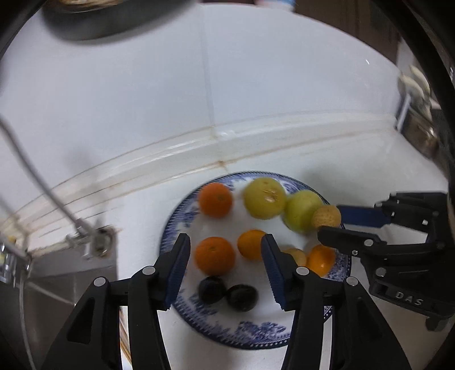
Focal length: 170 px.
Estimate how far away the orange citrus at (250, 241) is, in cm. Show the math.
Physical size ≈ 2.9 cm
Endpoints: (247, 259), (253, 229)
Size in the image = √((253 - 247)² + (259 - 229)²) = 31 px
Depth = focal length × physical size / size in the image = 170 × 2.9 / 31 = 15.9 cm
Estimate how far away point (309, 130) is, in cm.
28.6
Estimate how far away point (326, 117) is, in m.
0.28
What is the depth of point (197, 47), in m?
0.15
